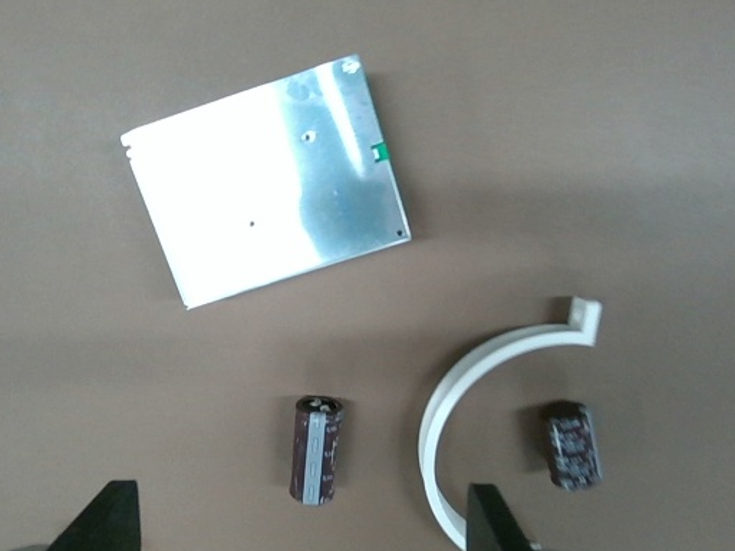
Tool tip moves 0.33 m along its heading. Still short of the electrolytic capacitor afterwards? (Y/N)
N
